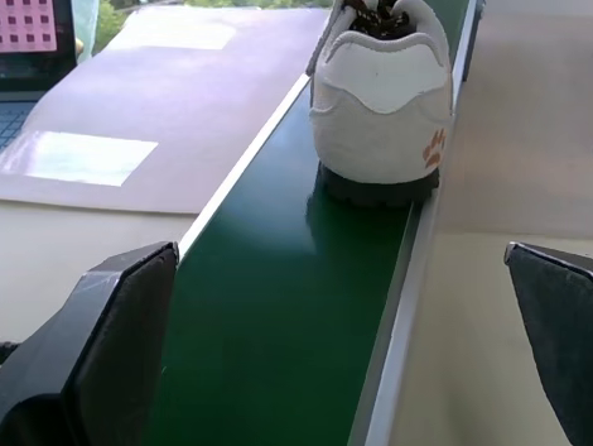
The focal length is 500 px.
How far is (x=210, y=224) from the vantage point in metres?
0.17

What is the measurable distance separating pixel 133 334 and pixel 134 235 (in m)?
0.21

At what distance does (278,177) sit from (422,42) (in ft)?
0.24

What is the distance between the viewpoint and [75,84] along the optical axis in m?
0.46

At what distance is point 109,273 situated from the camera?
0.256ft

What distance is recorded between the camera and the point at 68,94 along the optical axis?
44.5cm

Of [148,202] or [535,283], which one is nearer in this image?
[535,283]

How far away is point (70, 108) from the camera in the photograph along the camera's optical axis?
420 millimetres

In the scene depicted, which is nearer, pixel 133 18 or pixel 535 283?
pixel 535 283

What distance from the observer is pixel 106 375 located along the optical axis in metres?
0.07

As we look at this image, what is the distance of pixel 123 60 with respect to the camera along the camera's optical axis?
50.2cm

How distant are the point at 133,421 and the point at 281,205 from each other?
0.385 ft

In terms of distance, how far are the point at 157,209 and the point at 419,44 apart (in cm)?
18.6

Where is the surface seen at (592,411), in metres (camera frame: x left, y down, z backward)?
(-0.044, 0.028, -0.072)

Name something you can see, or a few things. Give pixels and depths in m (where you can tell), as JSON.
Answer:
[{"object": "green conveyor belt", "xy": [279, 349]}, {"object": "shoe", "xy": [380, 110], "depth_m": 0.163}]

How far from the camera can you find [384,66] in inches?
6.39

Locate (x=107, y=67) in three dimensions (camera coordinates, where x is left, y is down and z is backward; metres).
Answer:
(0.183, -0.151, -0.489)

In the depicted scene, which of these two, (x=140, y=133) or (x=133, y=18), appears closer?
(x=140, y=133)
